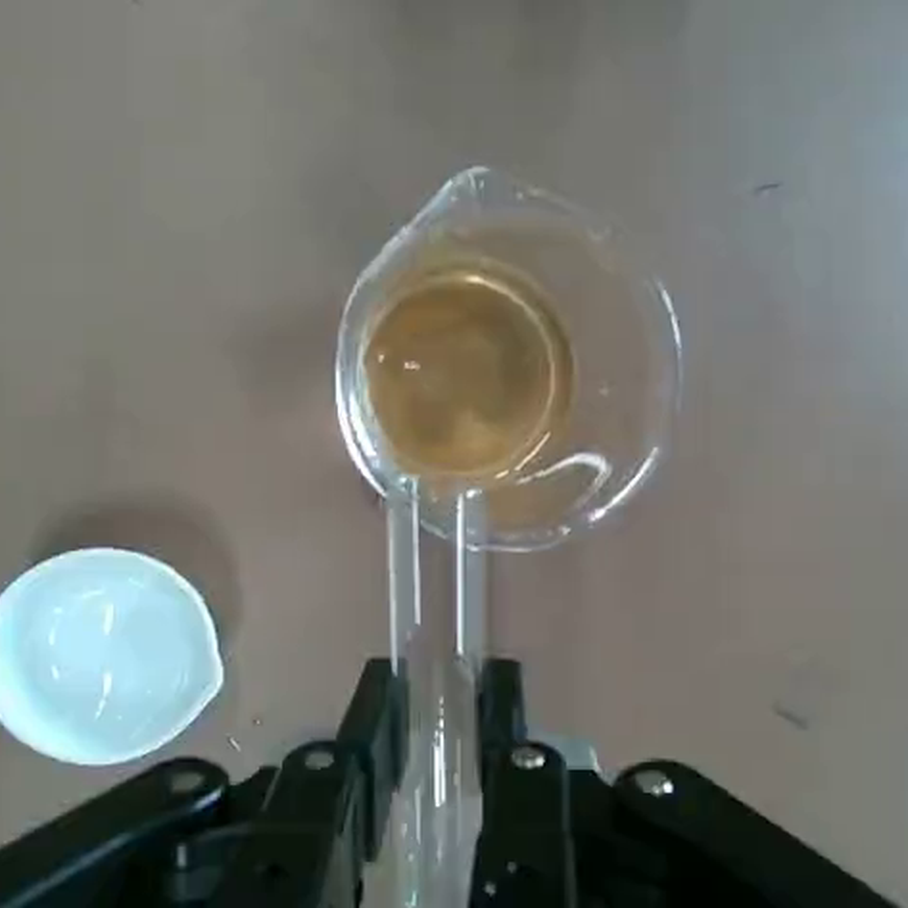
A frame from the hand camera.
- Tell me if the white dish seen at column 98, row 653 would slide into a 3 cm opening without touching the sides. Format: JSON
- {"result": false}
